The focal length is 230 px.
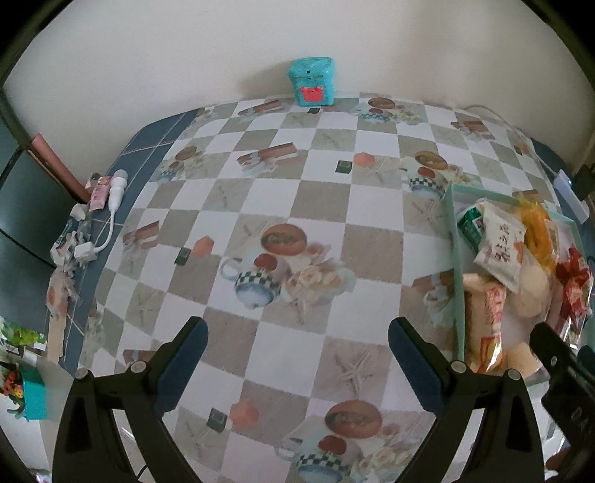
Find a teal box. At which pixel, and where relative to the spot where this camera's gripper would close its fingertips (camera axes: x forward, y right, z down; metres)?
(311, 82), offset (0.183, 0.027, -0.337)

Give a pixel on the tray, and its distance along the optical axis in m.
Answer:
[454, 238], 0.194 m

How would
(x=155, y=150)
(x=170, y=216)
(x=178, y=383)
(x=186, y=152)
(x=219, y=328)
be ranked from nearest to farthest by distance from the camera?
(x=178, y=383) → (x=219, y=328) → (x=170, y=216) → (x=186, y=152) → (x=155, y=150)

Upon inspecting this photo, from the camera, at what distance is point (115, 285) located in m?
0.273

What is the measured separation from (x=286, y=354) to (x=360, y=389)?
76 mm

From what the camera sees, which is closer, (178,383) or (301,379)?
(178,383)

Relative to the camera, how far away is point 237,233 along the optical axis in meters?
0.269

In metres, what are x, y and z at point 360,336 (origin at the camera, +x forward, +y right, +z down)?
(0.195, 0.059, 0.075)

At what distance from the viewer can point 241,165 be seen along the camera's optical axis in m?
0.324

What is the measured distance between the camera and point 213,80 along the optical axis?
399 millimetres

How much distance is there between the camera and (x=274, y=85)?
402 millimetres

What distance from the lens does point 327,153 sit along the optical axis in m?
0.302

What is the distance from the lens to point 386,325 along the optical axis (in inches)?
7.68

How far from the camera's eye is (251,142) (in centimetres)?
34.7

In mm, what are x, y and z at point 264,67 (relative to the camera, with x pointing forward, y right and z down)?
(362, -68, -401)

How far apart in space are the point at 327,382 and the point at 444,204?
0.799 feet

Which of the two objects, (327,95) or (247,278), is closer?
(247,278)

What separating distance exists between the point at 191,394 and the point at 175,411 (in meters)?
0.035

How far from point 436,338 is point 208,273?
0.835ft
